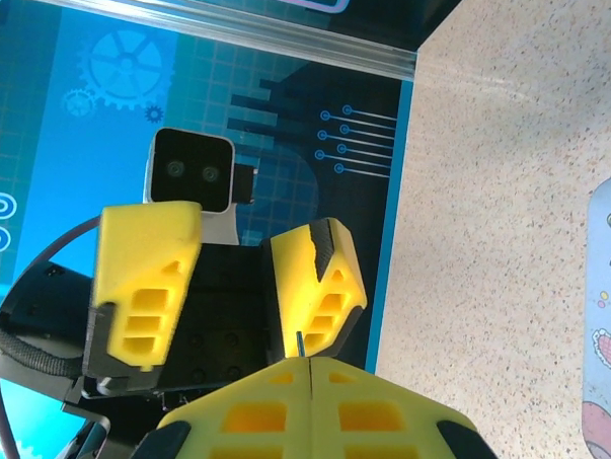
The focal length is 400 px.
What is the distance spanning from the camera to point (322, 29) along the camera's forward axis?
69.2cm

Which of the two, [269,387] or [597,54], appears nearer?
[269,387]

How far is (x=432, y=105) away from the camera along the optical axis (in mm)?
579

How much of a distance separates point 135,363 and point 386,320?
525 mm

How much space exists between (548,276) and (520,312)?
43mm

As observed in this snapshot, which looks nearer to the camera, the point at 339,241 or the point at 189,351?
the point at 339,241

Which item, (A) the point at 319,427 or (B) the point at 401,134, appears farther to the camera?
(B) the point at 401,134

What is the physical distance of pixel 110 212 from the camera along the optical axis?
0.411 ft

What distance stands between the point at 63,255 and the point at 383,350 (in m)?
0.54

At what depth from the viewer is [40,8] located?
65.5cm

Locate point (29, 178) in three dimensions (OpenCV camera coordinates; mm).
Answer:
(-451, -83, 643)

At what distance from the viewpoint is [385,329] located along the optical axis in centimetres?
62.0

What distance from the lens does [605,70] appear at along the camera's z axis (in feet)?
0.94

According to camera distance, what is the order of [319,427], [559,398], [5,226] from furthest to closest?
[5,226]
[559,398]
[319,427]

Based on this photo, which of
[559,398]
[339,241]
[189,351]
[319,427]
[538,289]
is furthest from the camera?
[538,289]

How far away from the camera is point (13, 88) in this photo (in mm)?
645

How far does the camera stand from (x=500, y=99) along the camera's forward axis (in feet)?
1.35

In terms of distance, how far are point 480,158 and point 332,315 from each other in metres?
0.35

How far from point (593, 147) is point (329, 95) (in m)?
0.51

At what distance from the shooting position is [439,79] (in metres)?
0.57

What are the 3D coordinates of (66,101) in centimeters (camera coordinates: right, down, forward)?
(-39.9, -21.3, 65.8)

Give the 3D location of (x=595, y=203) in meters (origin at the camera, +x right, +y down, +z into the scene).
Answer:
(0.140, -0.013, 0.190)

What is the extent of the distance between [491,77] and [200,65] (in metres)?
0.48
